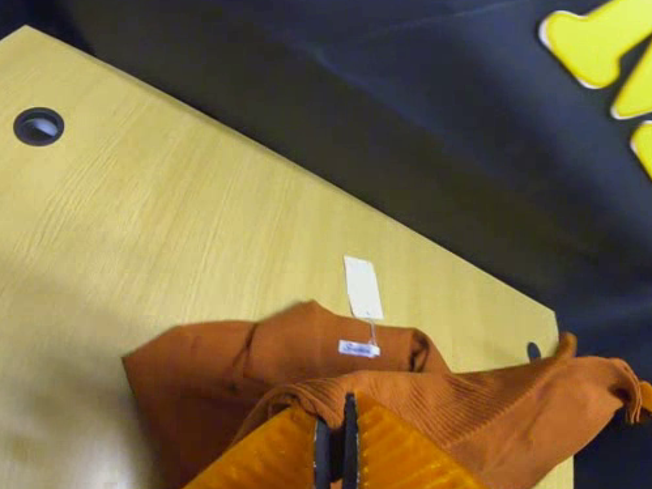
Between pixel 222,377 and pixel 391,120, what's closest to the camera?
pixel 222,377
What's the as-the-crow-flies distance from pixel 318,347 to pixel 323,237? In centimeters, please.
16.0
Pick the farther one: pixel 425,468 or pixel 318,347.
pixel 318,347
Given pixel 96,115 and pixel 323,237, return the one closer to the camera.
pixel 96,115
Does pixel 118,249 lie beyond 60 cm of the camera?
no
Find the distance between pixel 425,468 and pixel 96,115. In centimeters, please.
46.7
